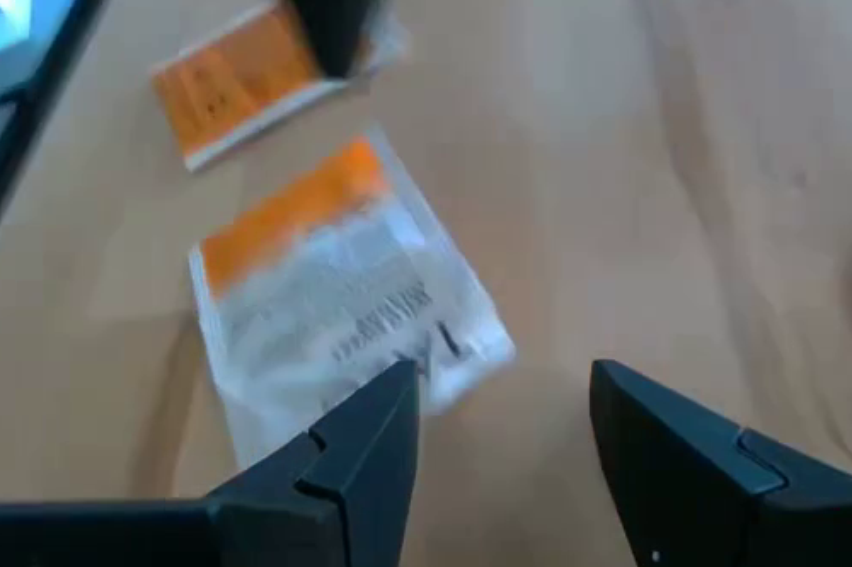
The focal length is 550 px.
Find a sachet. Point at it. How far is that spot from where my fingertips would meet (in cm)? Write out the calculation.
Where the fingertips would meet: pixel (512, 382), depth ≈ 10.9 cm
Sachet: pixel (336, 293), depth ≈ 13.7 cm
Forward = object depth - fingertip depth = 13.7 - 10.9 = 2.8 cm
Right of the fingertips ≈ -4.1 cm
Down from the fingertips ≈ -1.7 cm
Total distance = √(forward² + right² + down²) = √(2.8² + (-4.1)² + (-1.7)²) = 5.2 cm
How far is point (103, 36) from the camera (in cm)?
23.4
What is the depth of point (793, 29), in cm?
14.1
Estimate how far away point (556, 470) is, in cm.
10.5
